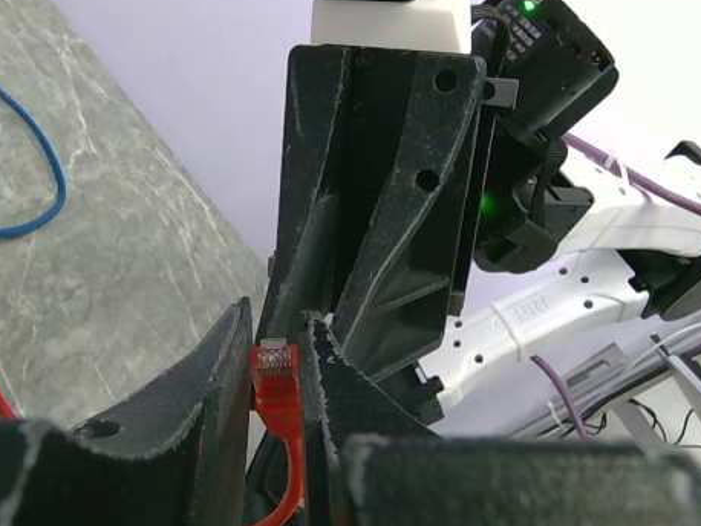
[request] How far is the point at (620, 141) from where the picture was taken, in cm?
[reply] 73.7 centimeters
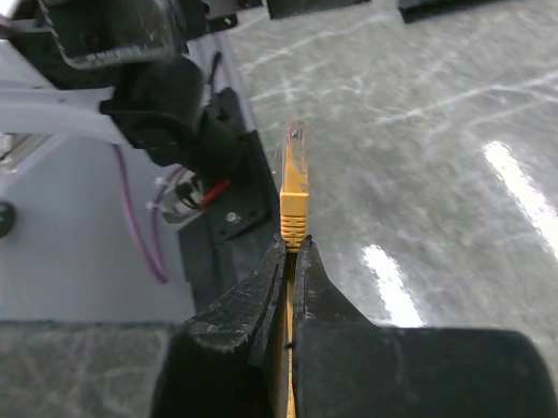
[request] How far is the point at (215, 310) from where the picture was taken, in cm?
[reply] 8.8 centimeters
